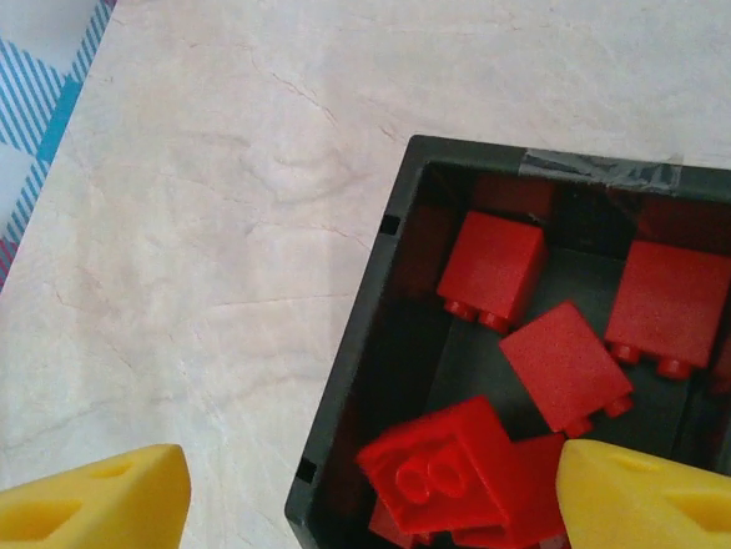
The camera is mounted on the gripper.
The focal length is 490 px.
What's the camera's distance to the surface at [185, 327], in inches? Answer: ~12.4 inches.
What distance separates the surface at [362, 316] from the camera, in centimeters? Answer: ~16.9 centimeters.
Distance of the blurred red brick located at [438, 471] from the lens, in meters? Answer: ~0.150 meters.
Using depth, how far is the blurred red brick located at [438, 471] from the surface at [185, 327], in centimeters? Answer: ~21.8 centimeters.
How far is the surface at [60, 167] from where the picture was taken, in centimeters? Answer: ~43.0 centimeters.
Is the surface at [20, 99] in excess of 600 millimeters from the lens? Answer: No.
